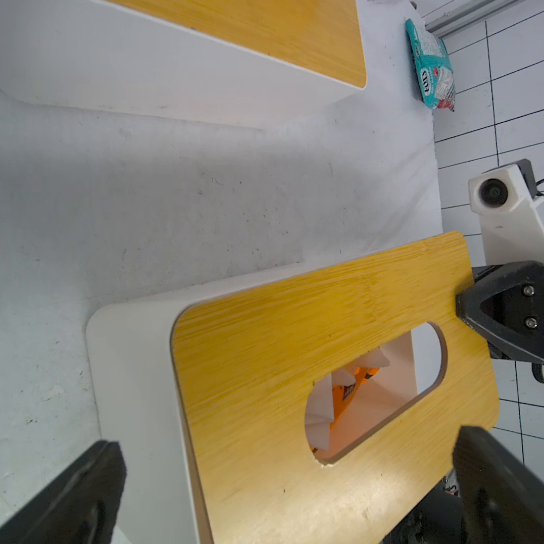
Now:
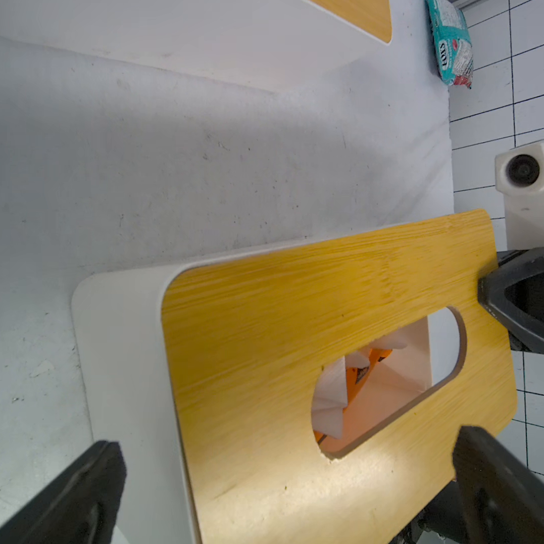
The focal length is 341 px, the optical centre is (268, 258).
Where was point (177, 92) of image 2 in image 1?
[173, 135]
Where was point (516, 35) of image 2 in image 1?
[495, 61]
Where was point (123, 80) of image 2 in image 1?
[125, 128]
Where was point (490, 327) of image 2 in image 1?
[469, 338]
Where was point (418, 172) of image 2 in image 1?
[405, 193]
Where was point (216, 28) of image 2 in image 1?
[207, 86]
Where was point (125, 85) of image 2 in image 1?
[126, 133]
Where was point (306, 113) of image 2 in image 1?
[294, 145]
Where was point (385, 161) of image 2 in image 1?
[372, 185]
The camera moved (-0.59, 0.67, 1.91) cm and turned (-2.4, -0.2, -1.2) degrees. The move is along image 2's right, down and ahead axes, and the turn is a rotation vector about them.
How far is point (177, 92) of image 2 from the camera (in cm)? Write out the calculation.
Same point in image 1: (173, 135)
Lens distortion: small, but non-square pixels can throw off triangulation
Estimated depth: about 21.1 cm
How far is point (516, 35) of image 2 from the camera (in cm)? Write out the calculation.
Same point in image 1: (495, 61)
Lens distortion: small, but non-square pixels can throw off triangulation
Estimated depth: about 61.5 cm
